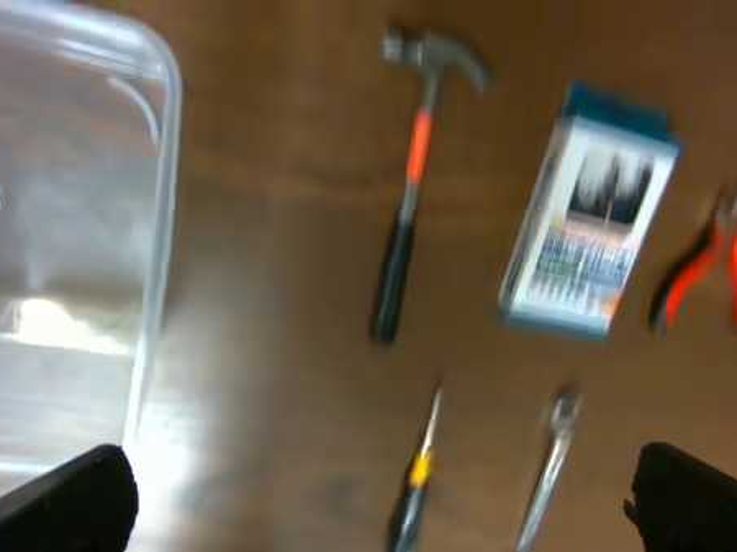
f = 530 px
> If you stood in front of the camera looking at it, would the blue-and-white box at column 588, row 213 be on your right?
no
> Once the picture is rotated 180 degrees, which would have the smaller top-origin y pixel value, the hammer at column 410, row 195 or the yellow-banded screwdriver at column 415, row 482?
the yellow-banded screwdriver
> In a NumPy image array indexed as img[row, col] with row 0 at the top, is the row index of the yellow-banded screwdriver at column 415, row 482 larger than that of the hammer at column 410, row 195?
yes
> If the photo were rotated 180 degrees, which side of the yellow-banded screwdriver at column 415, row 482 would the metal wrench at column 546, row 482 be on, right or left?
left
